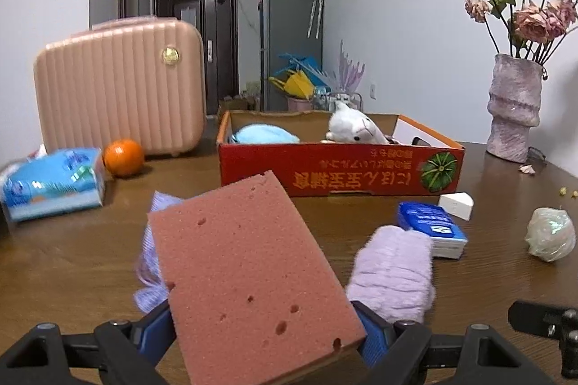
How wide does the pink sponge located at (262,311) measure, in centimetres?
6.6 centimetres
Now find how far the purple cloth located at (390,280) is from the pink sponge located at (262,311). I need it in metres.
0.111 metres
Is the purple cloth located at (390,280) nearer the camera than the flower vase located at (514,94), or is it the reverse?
The purple cloth
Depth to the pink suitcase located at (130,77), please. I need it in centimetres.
47.5 centimetres
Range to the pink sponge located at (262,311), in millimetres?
124 millimetres
